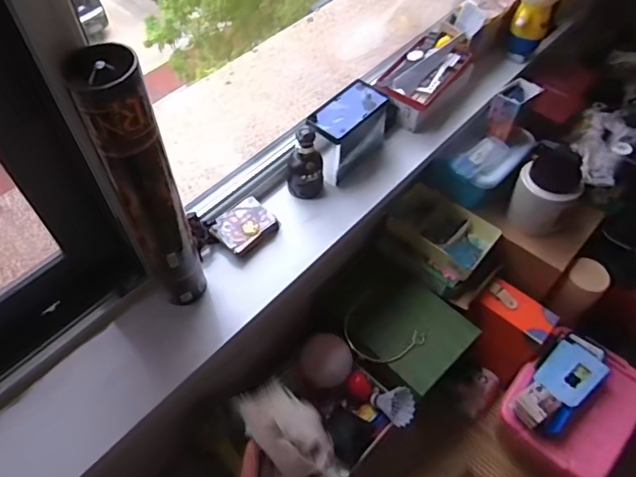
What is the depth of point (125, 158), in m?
0.54
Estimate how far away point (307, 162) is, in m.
0.79
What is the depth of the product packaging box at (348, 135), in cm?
86.4
